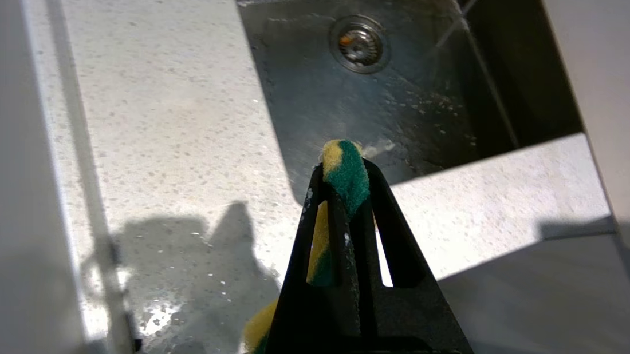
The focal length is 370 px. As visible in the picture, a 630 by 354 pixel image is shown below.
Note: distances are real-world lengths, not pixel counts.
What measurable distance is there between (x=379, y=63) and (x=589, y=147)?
1.182 feet

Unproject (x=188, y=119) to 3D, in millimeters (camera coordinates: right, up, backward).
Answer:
(-117, 53, -343)

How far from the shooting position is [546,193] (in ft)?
1.407

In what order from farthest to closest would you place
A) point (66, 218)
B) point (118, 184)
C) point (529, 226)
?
point (529, 226) → point (118, 184) → point (66, 218)

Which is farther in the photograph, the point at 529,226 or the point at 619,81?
the point at 619,81

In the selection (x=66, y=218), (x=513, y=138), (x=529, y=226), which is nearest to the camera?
(x=66, y=218)

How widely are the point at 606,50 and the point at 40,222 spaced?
0.670 metres

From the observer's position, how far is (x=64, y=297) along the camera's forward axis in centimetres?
22.9

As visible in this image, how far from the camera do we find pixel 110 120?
0.323 meters

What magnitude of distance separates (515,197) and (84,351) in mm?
425

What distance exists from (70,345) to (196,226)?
0.124 m

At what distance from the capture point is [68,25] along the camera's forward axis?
0.334 m

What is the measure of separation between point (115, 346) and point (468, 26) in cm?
78.5

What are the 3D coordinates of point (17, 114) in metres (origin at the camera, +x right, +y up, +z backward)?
(-0.187, 0.040, -0.233)

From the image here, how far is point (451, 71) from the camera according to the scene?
2.369 feet

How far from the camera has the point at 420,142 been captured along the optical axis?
66.4 cm

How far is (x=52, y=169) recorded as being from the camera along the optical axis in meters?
0.258

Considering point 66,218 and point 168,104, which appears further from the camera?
point 168,104

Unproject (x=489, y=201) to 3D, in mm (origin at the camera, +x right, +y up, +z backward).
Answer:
(190, -26, -405)

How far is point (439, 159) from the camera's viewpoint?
2.178ft

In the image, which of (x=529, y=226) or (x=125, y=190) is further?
(x=529, y=226)

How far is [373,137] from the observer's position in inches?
25.30

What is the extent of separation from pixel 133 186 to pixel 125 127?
54 millimetres
